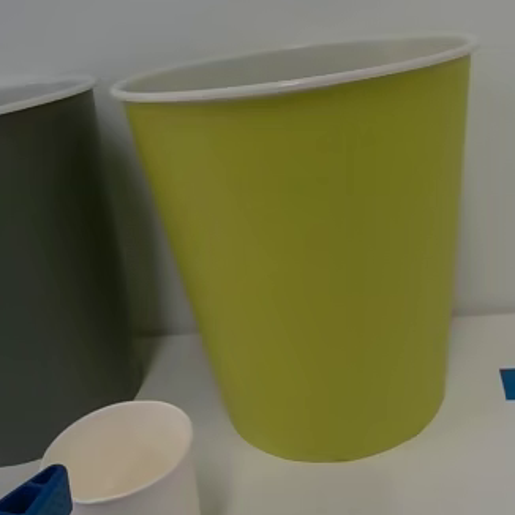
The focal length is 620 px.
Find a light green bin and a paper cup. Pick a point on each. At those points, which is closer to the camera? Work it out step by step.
Light green bin: pixel (319, 266), depth ≈ 31.8 cm
Paper cup: pixel (139, 503), depth ≈ 26.8 cm
Compare the depths: 26.8 < 31.8
Closer: paper cup
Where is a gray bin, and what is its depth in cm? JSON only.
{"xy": [11, 281], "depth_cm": 36.9}
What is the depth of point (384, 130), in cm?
28.5
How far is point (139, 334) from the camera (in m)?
0.56
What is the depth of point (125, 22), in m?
0.44
